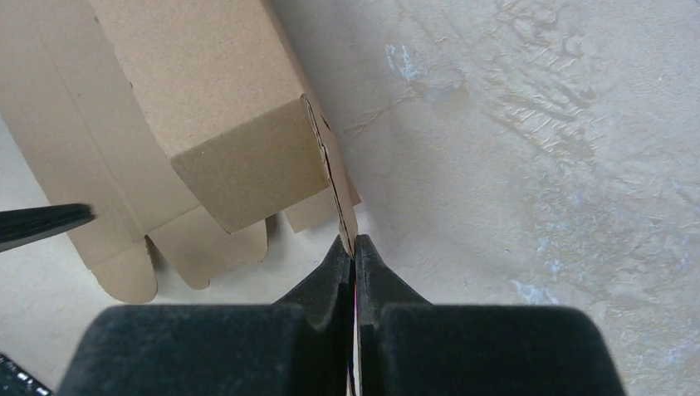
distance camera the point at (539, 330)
approximately 3.2cm
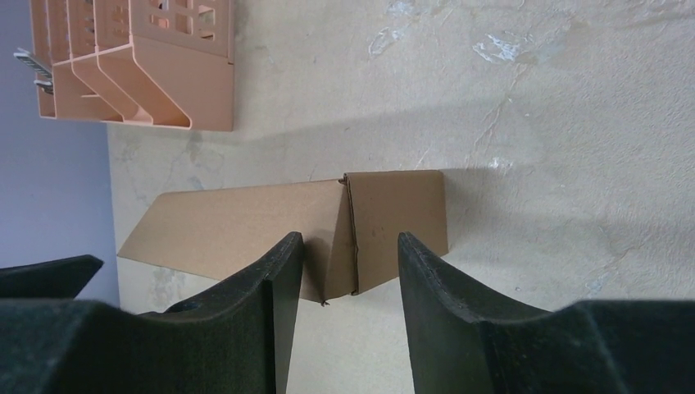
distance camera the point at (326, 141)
approximately 27.4cm
